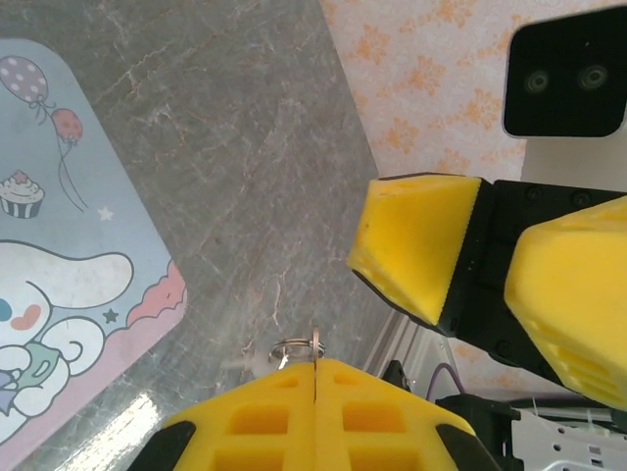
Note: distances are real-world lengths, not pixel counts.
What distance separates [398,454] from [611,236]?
0.183 feet

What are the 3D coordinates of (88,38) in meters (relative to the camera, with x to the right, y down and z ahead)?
(-0.141, -0.126, 0.244)

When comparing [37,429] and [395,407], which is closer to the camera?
[395,407]

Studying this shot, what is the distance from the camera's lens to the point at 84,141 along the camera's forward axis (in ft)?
0.510

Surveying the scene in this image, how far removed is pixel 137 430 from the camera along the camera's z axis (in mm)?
229

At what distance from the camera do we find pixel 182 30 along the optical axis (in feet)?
1.021

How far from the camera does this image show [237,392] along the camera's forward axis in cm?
7.4

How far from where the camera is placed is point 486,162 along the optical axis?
0.570 meters

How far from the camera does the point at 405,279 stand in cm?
12.6

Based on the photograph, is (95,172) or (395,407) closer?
(395,407)

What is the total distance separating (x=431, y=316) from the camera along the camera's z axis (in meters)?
0.144

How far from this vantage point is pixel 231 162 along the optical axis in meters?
0.333

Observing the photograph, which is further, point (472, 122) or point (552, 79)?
point (472, 122)

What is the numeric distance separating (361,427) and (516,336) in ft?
0.324

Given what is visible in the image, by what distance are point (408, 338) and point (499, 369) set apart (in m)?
0.249

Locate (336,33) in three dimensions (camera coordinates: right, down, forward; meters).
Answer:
(0.043, -0.310, 0.587)

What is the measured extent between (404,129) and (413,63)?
0.095 metres

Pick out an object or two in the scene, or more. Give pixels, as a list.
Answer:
- key (316, 342)
